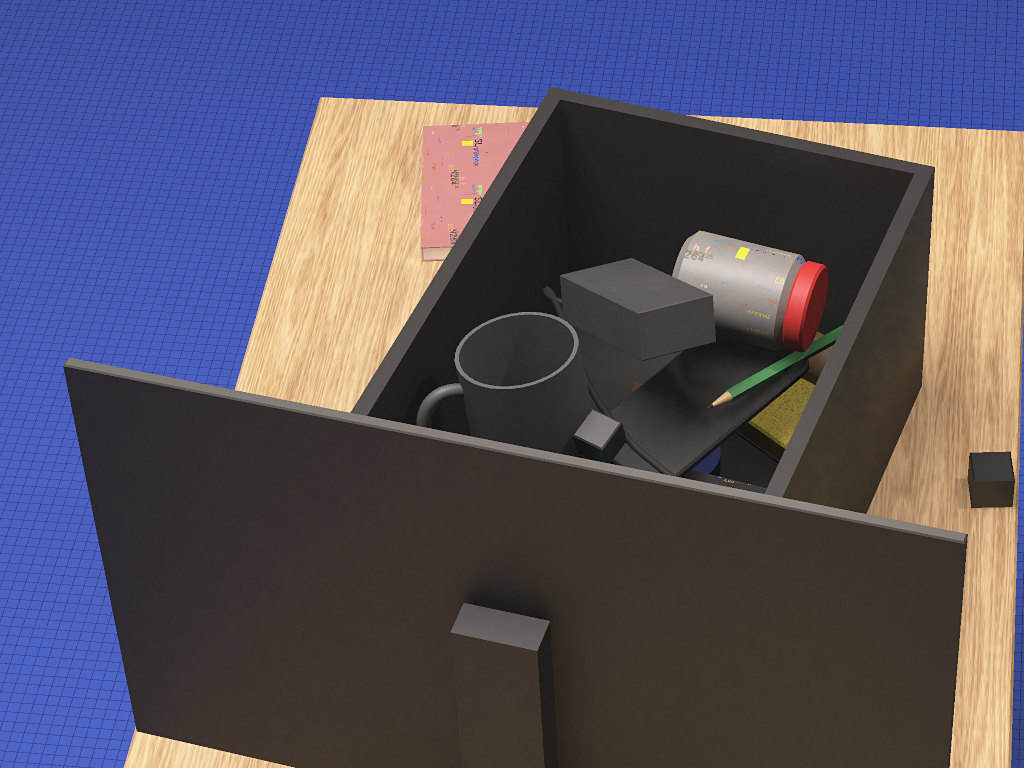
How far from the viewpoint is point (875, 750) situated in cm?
184.6

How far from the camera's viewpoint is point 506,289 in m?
2.304

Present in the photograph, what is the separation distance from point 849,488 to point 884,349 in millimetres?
103

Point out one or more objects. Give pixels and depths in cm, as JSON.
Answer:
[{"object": "phone", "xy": [685, 400], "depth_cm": 225.5}, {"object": "block", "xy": [638, 309], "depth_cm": 214.9}]

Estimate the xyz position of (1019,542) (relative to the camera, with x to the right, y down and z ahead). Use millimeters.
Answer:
(569, 178, 3455)

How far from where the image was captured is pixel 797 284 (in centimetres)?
221.2

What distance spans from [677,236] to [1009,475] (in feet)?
1.033

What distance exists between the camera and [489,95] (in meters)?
4.088

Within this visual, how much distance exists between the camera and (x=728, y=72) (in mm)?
4100

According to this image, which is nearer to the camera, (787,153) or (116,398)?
(116,398)

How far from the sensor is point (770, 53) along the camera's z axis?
4126 mm

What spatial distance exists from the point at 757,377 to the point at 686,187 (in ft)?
0.589

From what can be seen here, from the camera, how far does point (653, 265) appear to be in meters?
2.401

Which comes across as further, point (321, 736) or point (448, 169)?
point (448, 169)

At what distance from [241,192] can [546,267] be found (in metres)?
1.633

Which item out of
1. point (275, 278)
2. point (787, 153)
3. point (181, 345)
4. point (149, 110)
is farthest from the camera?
point (149, 110)

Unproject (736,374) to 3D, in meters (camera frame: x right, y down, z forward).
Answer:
(0.165, -0.007, 2.261)

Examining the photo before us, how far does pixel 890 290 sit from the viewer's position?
219.2 cm
